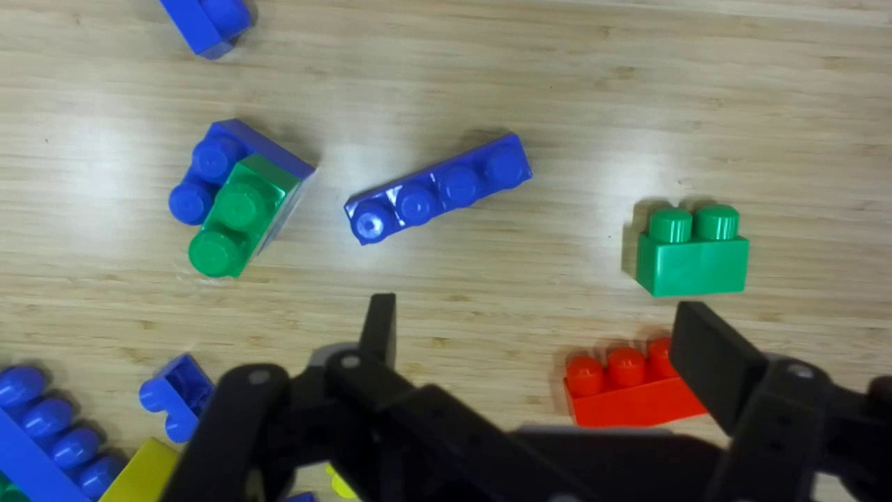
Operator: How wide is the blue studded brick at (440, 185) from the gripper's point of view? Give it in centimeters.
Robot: 3.4
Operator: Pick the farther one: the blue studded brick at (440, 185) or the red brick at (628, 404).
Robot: red brick
